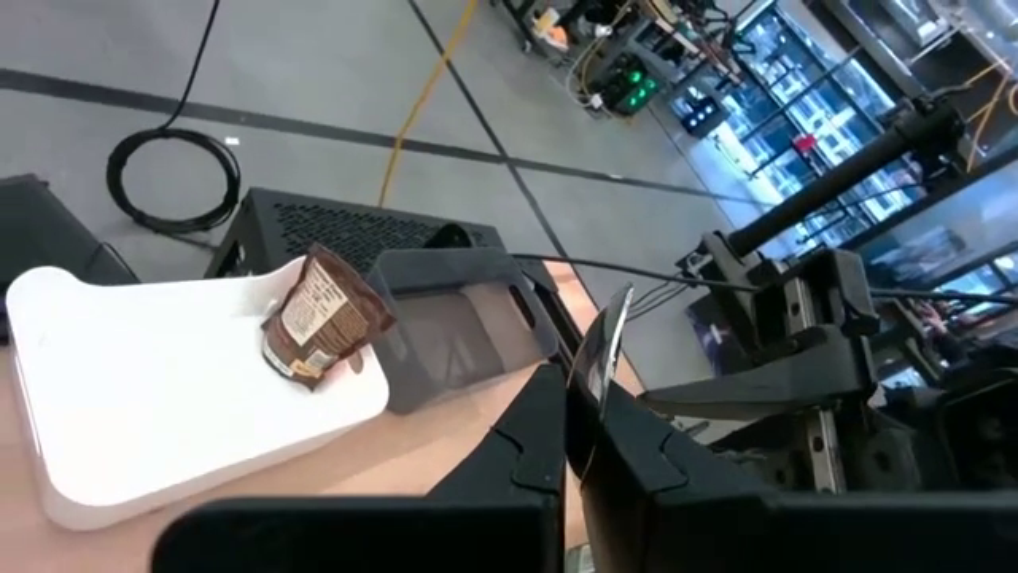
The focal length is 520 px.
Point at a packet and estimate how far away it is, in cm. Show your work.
Position in the image: (330, 317)
Opposite edges: (288, 292), (351, 356)
Apparent size = sqrt((351 - 288)^2 + (356 - 292)^2) = 90 px
Physical size ≈ 6.8 cm
Distance from the camera = focal length * physical size / apparent size = 520 * 6.8 / 90 = 39.3 cm
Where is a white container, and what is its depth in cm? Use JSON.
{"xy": [161, 411], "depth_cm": 34.6}
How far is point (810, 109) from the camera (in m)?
4.484
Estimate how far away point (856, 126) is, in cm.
430.9
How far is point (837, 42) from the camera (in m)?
4.274
